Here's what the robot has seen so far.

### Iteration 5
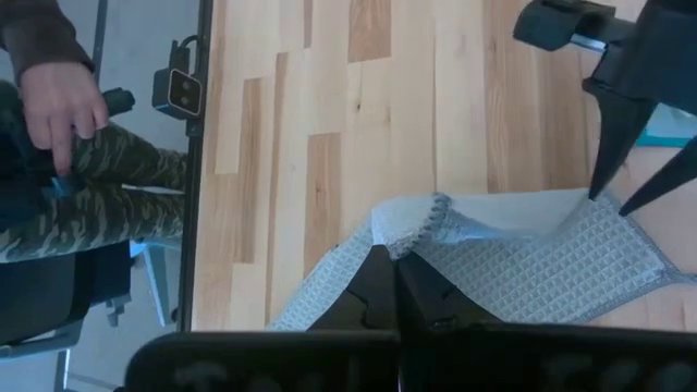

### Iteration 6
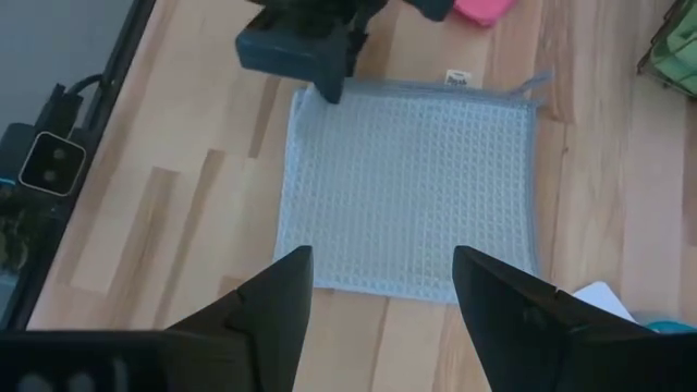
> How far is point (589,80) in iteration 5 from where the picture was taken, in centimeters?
18.6cm.
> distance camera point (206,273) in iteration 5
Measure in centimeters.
That's 40.2cm.
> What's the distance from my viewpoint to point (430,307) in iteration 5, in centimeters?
That's 6.7cm.
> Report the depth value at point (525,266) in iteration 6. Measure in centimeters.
Maybe 28.0cm.
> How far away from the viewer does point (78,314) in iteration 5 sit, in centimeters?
About 85.7cm.
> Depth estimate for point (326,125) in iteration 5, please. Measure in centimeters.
37.0cm or so.
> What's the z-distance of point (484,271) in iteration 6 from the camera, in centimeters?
Roughly 8.6cm.
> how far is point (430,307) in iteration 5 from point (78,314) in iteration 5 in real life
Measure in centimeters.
roughly 107.4cm
